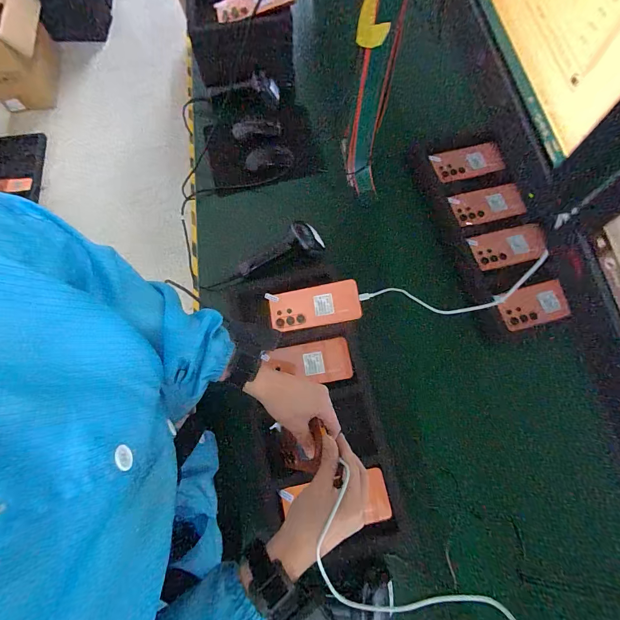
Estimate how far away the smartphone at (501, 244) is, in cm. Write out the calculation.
Edges: (472, 256), (544, 238)
Real span parallel to the image plane ≈ 15.3 cm
Span in pixels = sqrt((544 - 472)^2 + (256 - 238)^2) = 74 px
Focal length ≈ 330 px
Depth = focal length * real span / span in pixels = 330 * 15.3 / 74 = 68.2 cm
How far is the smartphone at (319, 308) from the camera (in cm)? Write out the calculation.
Edges: (270, 316), (359, 298)
Real span parallel to the image plane ≈ 17.3 cm
Span in pixels = sqrt((359 - 270)^2 + (316 - 298)^2) = 91 px
Depth = focal length * real span / span in pixels = 330 * 17.3 / 91 = 62.7 cm
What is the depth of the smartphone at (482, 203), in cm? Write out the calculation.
Edges: (451, 212), (521, 197)
Real span parallel to the image plane ≈ 15.5 cm
Span in pixels = sqrt((521 - 451)^2 + (212 - 197)^2) = 72 px
Depth = focal length * real span / span in pixels = 330 * 15.5 / 72 = 71.0 cm
